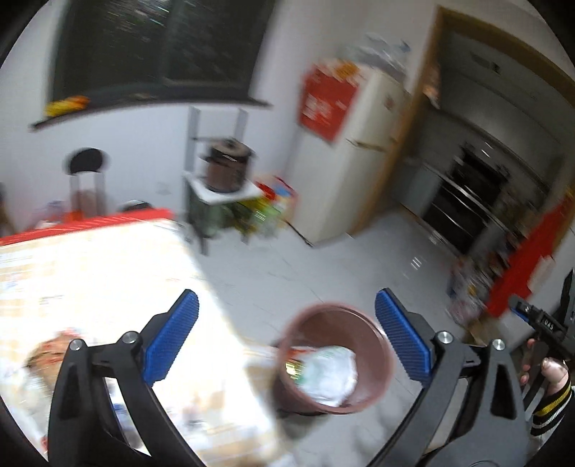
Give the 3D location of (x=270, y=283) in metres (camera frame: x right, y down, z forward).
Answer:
(-0.106, 0.335, 1.373)

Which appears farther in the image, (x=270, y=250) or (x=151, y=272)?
(x=270, y=250)

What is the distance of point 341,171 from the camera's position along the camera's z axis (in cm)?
135.3

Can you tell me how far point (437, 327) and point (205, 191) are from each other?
197.1cm

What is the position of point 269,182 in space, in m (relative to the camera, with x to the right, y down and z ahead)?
(-0.150, -0.394, 1.797)

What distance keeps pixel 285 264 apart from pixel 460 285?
1.689 m

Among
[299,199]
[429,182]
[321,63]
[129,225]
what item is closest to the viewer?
[129,225]

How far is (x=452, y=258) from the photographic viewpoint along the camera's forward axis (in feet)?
7.624

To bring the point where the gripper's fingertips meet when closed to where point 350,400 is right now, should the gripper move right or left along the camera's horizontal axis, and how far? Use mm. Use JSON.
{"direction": "right", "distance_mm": 145}

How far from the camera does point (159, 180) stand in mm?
1265

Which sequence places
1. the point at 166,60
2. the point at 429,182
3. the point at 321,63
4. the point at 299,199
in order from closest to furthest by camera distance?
the point at 166,60
the point at 321,63
the point at 299,199
the point at 429,182

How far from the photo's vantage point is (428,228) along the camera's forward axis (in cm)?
268.1

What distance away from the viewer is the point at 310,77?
1.327m

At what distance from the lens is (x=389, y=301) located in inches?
3.70

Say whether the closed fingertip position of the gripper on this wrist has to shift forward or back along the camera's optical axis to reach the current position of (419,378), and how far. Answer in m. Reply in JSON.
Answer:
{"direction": "back", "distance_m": 0.074}

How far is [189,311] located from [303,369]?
1.520ft

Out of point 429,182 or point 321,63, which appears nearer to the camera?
point 321,63

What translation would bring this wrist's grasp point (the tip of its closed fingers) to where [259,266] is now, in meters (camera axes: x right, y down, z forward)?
(-0.186, 0.202, 1.334)

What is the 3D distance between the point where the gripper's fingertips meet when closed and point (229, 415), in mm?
236

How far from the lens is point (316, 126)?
1.410m

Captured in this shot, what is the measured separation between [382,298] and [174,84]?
152.1 centimetres

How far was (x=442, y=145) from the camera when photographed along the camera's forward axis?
2.556m

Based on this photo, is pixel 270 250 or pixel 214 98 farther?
pixel 270 250

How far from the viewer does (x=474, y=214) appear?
2096 mm

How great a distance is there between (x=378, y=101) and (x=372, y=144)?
0.324 m

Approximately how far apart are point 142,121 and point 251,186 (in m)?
0.808

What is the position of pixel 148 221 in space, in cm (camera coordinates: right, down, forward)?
(-35.1, -2.3, 48.1)
